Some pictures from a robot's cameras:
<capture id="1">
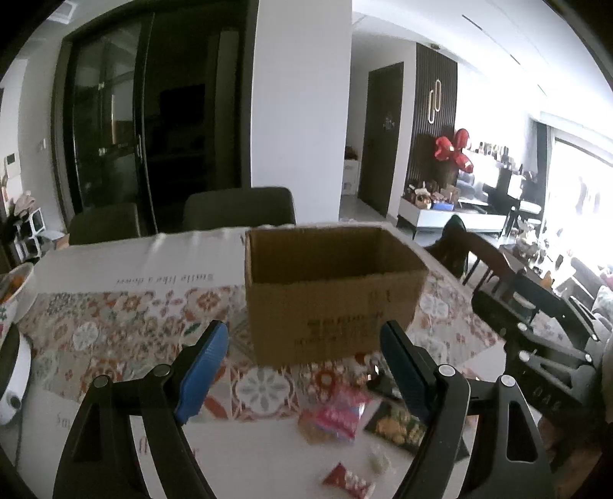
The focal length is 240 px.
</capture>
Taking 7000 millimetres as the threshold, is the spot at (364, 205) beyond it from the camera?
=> No.
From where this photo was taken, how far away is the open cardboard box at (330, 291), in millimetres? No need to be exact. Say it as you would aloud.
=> Two hundred fifty millimetres.
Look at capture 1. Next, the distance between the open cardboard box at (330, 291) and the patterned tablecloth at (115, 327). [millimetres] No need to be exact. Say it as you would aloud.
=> Four hundred fourteen millimetres.
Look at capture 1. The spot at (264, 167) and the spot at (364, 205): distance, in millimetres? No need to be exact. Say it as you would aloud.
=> Two thousand three hundred forty-eight millimetres.
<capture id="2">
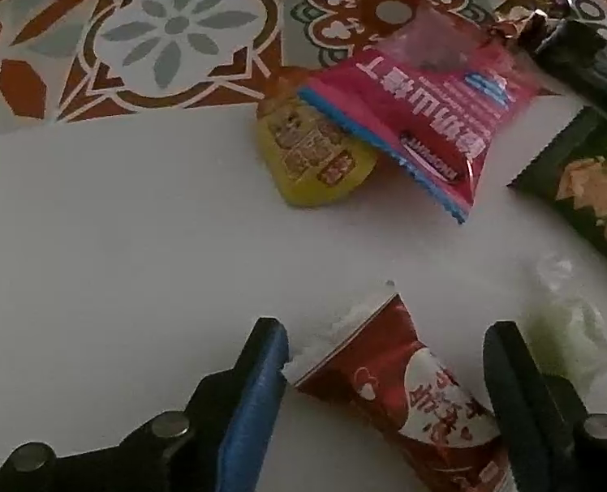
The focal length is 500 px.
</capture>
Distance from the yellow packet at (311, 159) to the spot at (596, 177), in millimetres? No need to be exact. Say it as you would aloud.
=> Ninety millimetres.
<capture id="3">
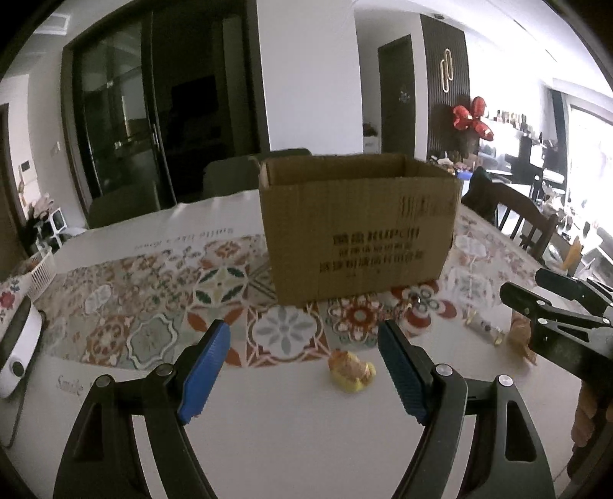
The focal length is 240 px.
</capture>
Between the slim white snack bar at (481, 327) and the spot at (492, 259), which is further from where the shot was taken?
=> The spot at (492, 259).
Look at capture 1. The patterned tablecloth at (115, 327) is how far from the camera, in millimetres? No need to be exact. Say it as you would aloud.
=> Three hundred thirty-six millimetres.
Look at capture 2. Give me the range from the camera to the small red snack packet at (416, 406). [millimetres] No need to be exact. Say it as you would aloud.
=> One hundred two millimetres.
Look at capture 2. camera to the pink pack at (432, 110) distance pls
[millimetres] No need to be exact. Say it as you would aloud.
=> One hundred thirty-three millimetres.
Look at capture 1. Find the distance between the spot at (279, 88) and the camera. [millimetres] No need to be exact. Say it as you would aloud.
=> One thousand ninety-five millimetres.
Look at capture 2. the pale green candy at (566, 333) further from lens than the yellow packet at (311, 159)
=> No.
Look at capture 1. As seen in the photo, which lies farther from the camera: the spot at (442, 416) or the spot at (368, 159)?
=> The spot at (368, 159).
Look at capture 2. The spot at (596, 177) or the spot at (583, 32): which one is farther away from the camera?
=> The spot at (583, 32).
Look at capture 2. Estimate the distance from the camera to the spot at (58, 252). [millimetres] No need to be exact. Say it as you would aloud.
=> One hundred forty-four millimetres.
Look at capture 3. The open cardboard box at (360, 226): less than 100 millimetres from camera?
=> No.
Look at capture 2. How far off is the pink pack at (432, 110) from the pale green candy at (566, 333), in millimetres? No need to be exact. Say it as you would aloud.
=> Seventy-two millimetres.
